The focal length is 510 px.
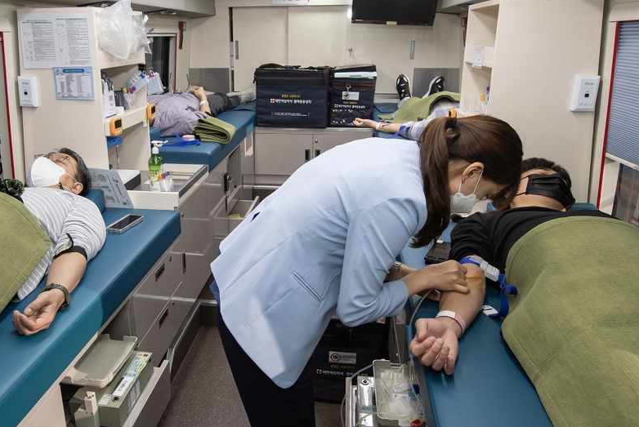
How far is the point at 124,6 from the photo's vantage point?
2.85 metres

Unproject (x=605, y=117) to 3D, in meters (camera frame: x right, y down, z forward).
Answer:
(1.57, -0.53, 2.86)

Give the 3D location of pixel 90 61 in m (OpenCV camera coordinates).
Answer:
(-1.20, -0.79, 2.68)

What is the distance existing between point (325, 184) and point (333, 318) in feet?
4.57

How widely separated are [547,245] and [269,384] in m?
1.00

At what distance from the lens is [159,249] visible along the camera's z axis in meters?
2.48

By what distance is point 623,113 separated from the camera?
8.83 ft

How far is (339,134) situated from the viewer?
5331mm

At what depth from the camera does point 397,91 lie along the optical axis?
6216 mm

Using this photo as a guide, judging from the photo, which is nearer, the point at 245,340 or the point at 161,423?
the point at 245,340

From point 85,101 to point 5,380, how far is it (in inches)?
69.1

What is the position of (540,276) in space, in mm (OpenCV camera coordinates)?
(692, 198, 1621)

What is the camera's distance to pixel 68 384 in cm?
203

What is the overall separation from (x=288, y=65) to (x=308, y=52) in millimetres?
359

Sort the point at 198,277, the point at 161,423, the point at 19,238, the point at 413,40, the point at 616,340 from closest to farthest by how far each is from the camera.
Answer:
the point at 616,340
the point at 19,238
the point at 161,423
the point at 198,277
the point at 413,40

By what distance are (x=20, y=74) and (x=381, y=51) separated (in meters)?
4.29

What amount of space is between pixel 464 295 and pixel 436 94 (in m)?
3.17

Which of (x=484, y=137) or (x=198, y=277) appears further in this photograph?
(x=198, y=277)

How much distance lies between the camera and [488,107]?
2.98 metres

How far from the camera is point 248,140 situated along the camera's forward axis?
516cm

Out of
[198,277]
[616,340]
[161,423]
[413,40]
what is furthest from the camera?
[413,40]

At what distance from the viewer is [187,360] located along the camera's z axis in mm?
2910
